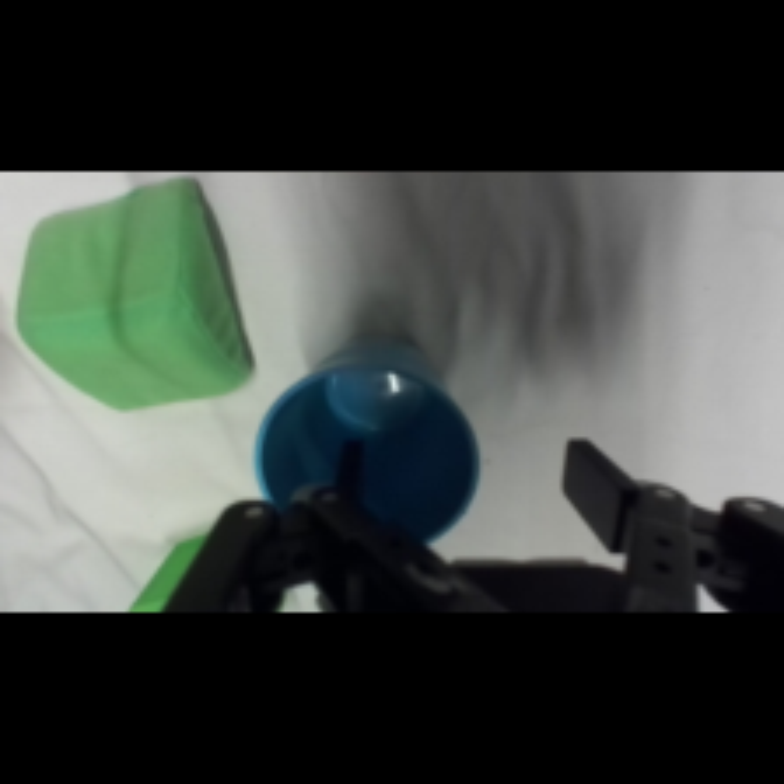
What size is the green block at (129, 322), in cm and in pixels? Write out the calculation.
Actual size ~ 8.8 cm
Opposite edges: (101, 209), (150, 403)
Size in pixels = sqrt((150 - 101)**2 + (403 - 209)**2) = 200 px
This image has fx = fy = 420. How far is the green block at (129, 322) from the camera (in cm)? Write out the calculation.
Depth = focal length * actual size / size in pixels = 420 * 8.8 / 200 = 18.5 cm
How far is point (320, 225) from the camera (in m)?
0.195
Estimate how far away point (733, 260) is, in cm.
19.2
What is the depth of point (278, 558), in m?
0.102
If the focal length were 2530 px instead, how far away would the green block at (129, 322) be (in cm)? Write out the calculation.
Depth = focal length * actual size / size in pixels = 2530 * 8.8 / 200 = 111.3 cm
